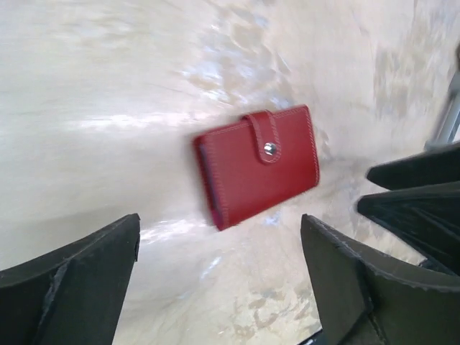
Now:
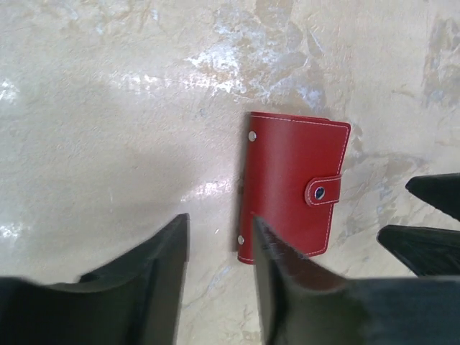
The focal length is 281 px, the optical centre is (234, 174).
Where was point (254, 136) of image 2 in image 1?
moved
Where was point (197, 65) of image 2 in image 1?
[186, 76]
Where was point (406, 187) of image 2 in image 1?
[367, 178]
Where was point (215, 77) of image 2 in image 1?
[201, 86]
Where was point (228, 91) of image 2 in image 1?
[212, 98]
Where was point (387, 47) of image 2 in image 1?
[342, 67]
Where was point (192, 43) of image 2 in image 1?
[182, 58]
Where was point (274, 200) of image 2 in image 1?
moved
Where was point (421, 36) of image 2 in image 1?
[368, 60]
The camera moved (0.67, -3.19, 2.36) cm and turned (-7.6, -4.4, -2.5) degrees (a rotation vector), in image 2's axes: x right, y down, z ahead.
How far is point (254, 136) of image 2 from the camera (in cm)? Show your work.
Match in image 1: it moved, so can't triangulate
Estimated depth ~ 17.8 cm
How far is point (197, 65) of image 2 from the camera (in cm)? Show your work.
Match in image 1: (186, 76)
Lens distortion: small
Corrected for the turn = (186, 76) rotated by (7.6, 4.4, 2.5) degrees = (211, 31)
Parallax in y = 31 - 65 = -34 px
Pixels from centre = 31 - 174 = -143 px
Depth = (focal length * move down - pixels from centre * move ahead) / parallax = (281 * (-3.19) - (-143) * 2.36) / (-34) = (-896.39 - (-337.48)) / (-34) = -558.91 / (-34) = 16.4 cm
